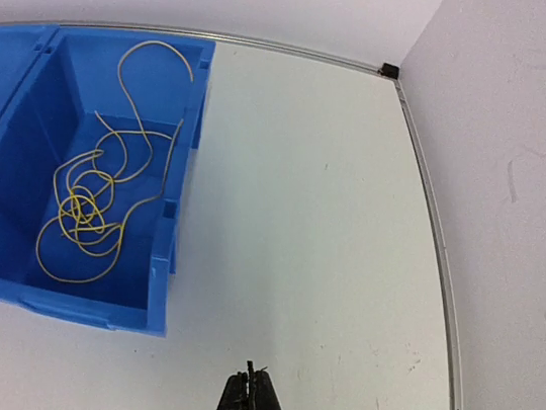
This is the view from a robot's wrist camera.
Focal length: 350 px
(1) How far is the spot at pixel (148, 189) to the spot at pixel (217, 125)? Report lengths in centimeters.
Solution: 11.4 cm.
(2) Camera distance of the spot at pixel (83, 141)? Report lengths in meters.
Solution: 0.323 m.
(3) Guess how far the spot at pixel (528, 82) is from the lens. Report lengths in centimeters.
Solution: 29.0 cm.
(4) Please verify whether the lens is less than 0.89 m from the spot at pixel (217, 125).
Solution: Yes.
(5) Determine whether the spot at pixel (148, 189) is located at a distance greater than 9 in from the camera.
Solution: Yes.
